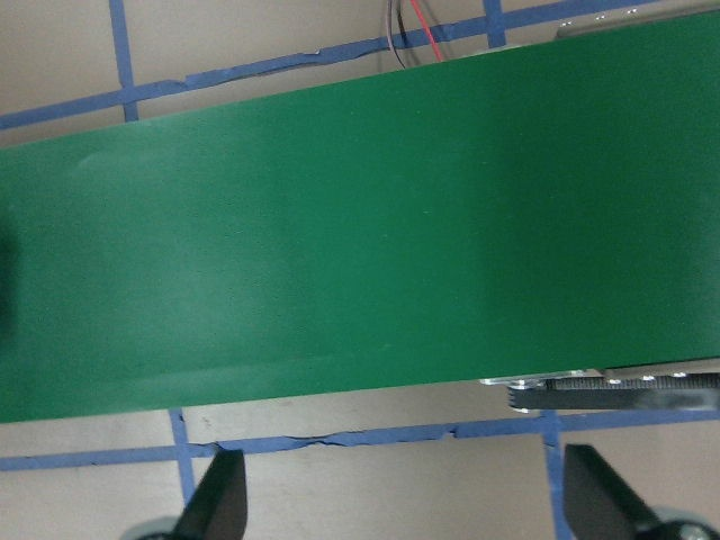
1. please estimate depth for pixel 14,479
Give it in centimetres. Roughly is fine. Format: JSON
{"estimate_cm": 37}
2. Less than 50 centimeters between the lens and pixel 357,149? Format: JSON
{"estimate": true}
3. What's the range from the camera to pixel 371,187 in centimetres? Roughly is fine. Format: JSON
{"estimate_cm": 25}
